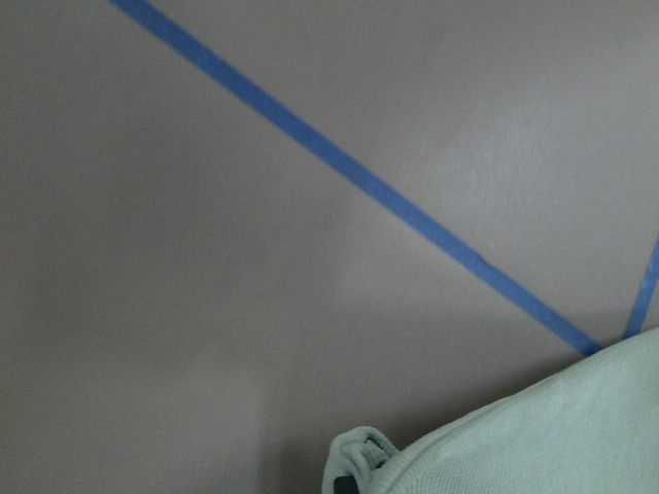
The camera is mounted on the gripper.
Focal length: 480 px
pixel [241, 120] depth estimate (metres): 0.211
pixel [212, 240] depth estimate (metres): 0.201
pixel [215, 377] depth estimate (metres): 0.196
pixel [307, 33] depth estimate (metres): 0.225
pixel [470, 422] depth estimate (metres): 0.220
